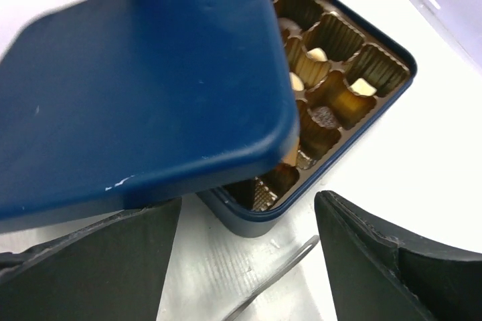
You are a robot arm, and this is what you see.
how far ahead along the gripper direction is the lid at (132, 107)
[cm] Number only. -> 1.7
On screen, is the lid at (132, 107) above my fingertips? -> yes
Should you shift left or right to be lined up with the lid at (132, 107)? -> left
